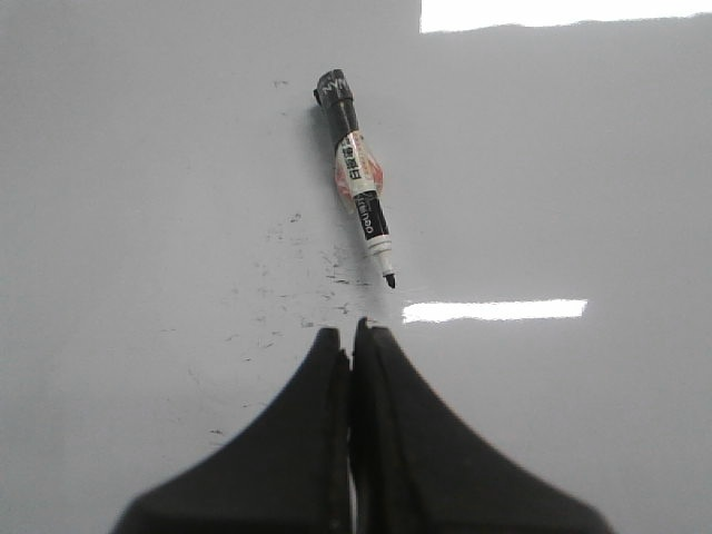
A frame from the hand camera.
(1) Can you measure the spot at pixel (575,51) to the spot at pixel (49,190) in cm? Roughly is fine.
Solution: 35 centimeters
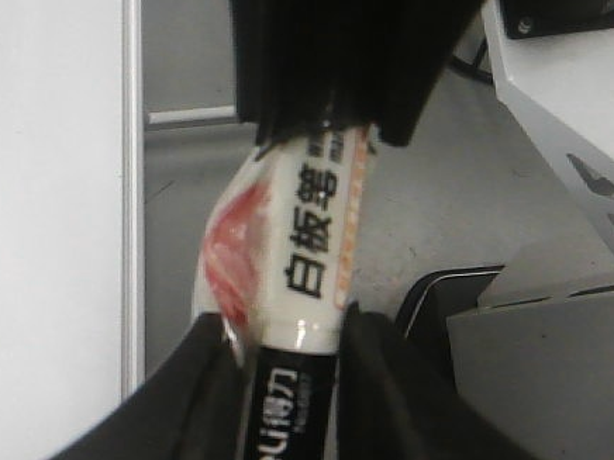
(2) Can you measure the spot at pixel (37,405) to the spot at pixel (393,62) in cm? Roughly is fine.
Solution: 32 centimeters
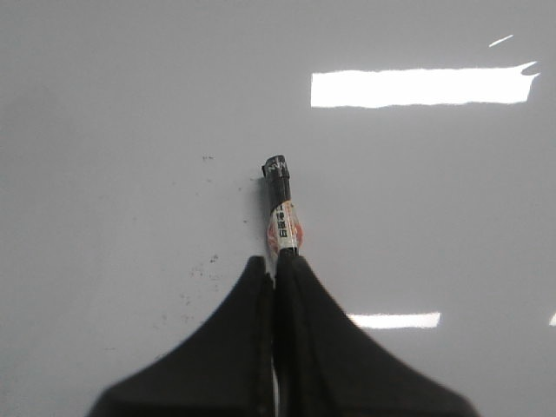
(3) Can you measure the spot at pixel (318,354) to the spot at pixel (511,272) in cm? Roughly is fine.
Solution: 35 centimeters
